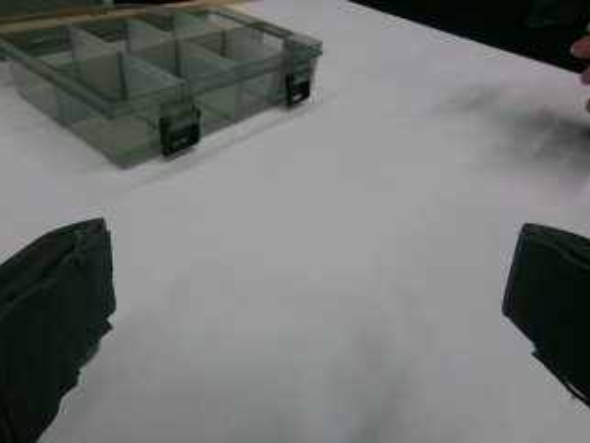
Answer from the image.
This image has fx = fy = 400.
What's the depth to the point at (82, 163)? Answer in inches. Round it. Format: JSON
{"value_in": 9}
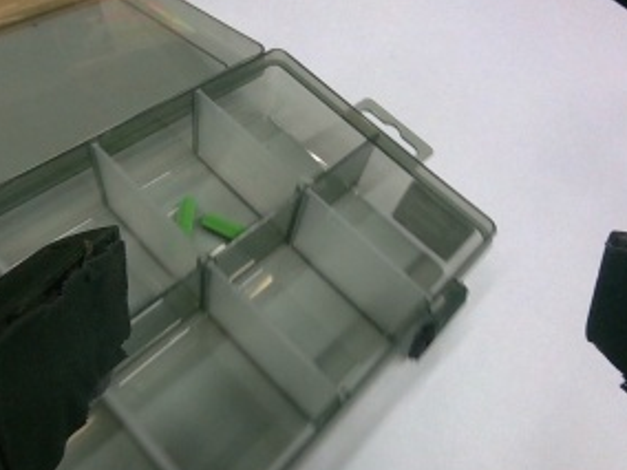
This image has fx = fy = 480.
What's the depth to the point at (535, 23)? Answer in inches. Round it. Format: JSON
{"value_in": 14}
